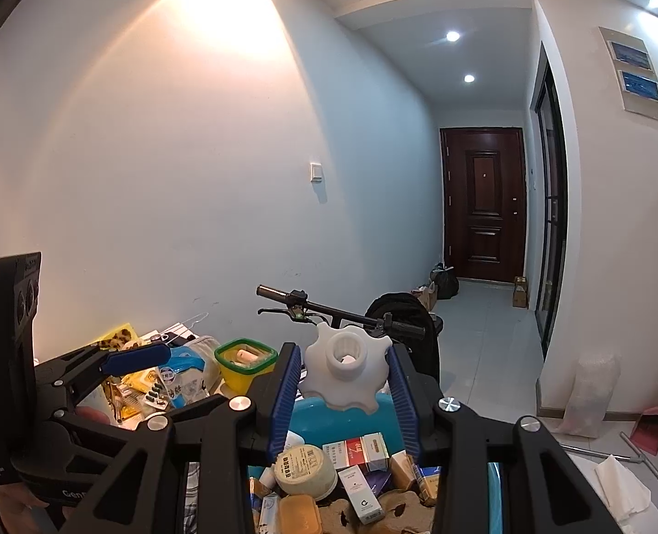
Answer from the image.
| range to the spot at (101, 273) | 59 cm |
| range to the spot at (574, 270) | 97 cm |
| range to the spot at (256, 75) | 94 cm |
| range to the spot at (465, 364) | 178 cm |
